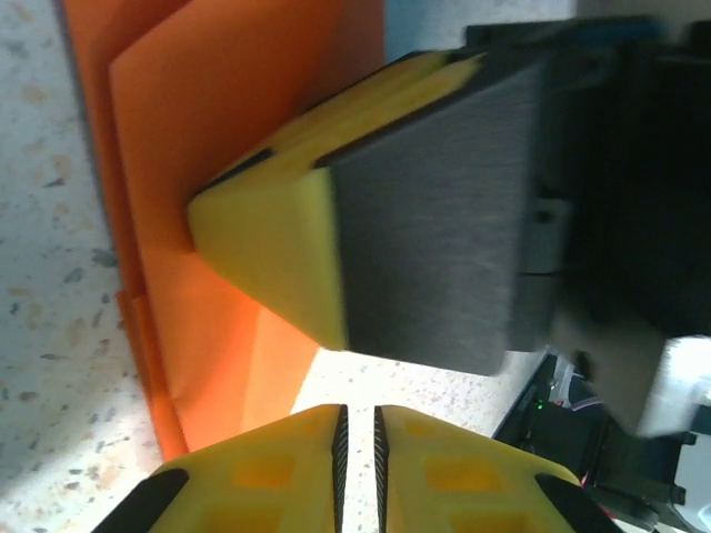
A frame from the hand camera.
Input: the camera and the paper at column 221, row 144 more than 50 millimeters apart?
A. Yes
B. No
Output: A
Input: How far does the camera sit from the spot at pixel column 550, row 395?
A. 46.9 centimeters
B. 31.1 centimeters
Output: A
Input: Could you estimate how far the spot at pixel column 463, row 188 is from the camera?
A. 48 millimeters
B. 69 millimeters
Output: B
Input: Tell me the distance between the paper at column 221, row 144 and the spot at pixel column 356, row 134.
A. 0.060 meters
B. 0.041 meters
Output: B
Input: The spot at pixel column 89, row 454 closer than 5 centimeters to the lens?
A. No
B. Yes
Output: A
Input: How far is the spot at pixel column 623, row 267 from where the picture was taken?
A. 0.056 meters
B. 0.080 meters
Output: B
